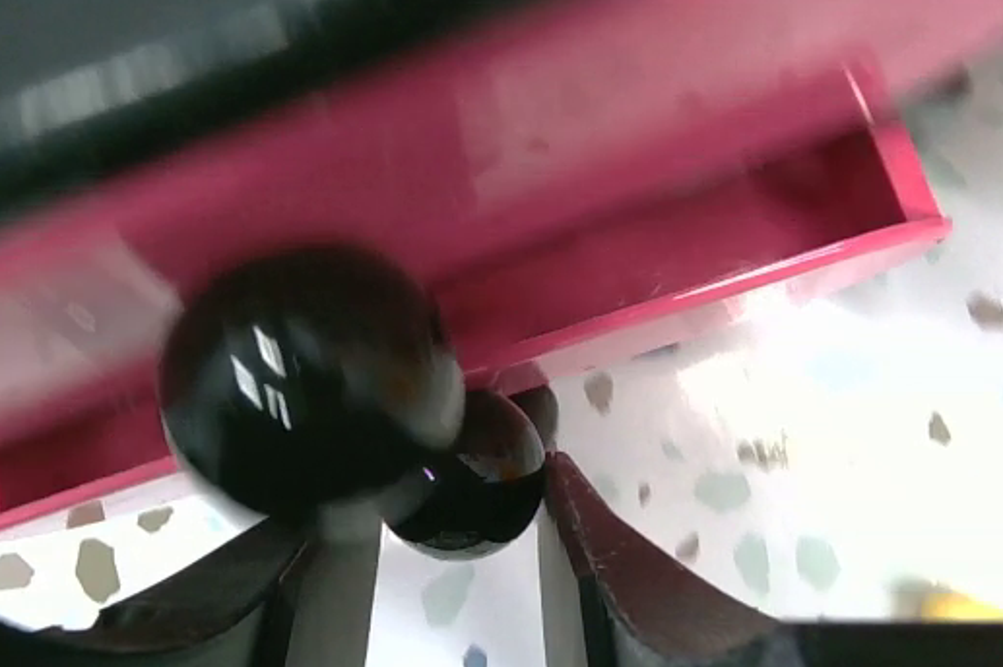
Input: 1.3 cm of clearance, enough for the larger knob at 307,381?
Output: No
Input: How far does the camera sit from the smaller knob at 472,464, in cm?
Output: 12.4 cm
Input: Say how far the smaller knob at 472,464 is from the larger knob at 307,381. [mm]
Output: 58 mm
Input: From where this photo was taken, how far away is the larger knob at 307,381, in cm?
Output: 6.9 cm
